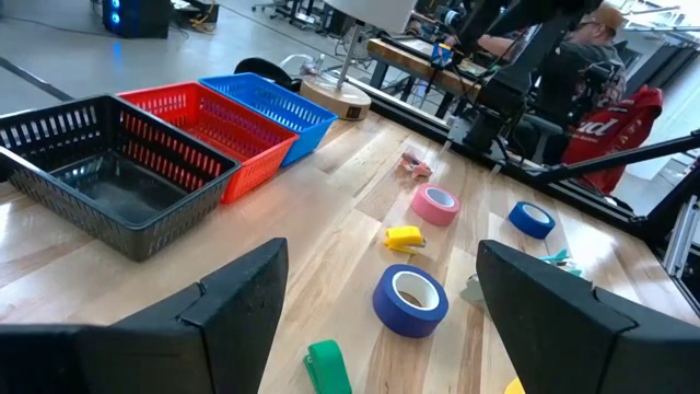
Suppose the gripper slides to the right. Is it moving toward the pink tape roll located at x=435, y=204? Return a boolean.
true
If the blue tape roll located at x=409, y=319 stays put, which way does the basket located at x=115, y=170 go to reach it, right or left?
right
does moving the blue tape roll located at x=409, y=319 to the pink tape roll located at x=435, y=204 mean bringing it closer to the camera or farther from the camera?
farther
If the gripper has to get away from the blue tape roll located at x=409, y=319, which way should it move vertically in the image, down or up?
up
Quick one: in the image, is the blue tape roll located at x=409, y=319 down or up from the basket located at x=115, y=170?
down
